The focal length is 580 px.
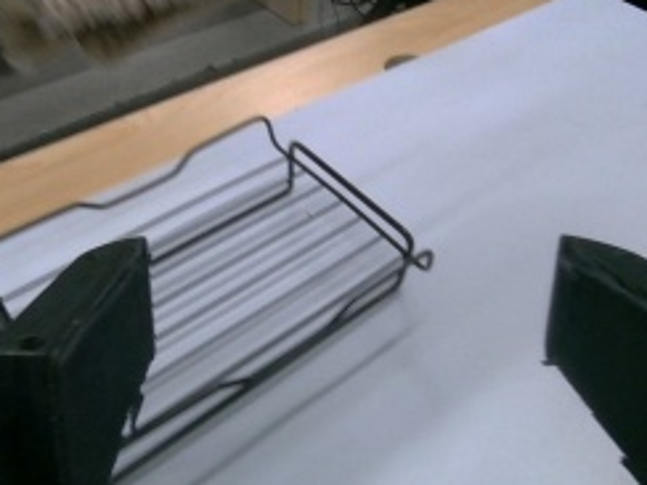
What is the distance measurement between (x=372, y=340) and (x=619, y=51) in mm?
410

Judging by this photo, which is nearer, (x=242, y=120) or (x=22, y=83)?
(x=242, y=120)

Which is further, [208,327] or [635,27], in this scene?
[635,27]

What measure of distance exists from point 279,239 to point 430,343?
0.12 meters

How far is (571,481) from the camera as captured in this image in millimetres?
282

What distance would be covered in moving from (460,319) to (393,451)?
3.63 inches

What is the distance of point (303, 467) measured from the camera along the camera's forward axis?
0.912 ft

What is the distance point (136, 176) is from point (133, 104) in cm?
114.8

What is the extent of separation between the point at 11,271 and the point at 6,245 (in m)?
0.03

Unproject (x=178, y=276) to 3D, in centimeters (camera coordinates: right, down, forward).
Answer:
(-8.9, 2.1, 35.1)

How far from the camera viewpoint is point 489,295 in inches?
13.96

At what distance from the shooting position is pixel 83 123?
1411mm

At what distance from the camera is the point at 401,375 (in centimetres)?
31.5

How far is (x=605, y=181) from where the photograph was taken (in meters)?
0.43

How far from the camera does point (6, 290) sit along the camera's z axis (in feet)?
1.10

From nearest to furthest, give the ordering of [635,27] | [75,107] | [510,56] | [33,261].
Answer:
[33,261], [510,56], [635,27], [75,107]

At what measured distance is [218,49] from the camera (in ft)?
5.50

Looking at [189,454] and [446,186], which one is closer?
[189,454]

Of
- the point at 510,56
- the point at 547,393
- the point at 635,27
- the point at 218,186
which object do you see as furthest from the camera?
the point at 635,27

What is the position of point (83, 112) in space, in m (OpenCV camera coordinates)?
(-0.616, -0.333, 1.437)

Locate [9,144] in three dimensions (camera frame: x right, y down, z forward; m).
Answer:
(-0.759, -0.237, 1.341)

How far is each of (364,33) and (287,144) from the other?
0.703ft

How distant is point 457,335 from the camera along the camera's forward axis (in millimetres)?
334
